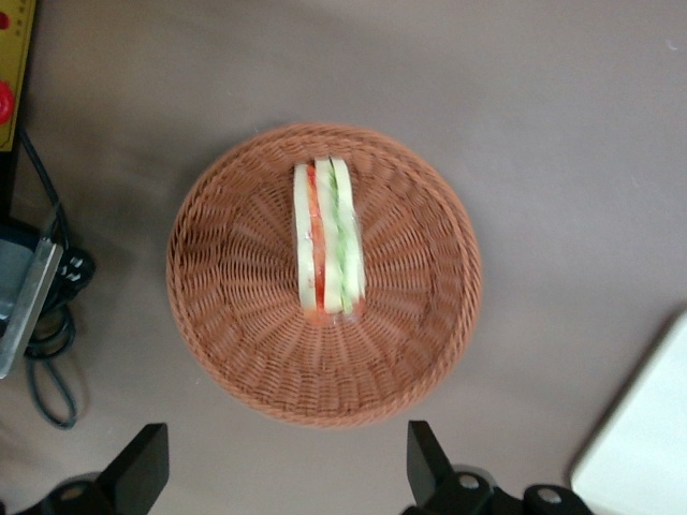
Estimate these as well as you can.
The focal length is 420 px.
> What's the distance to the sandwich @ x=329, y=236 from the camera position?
It's roughly 13 inches from the lens.
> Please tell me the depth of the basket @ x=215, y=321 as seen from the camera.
Approximately 17 inches.
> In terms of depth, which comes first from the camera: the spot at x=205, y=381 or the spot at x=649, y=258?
Going with the spot at x=649, y=258.
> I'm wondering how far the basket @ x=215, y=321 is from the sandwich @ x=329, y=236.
About 7 inches apart.
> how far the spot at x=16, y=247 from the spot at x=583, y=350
Somewhere around 23 inches.
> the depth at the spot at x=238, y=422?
It's 19 inches away.
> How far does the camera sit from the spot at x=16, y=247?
15 inches or so.
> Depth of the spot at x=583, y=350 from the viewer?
That's 17 inches.
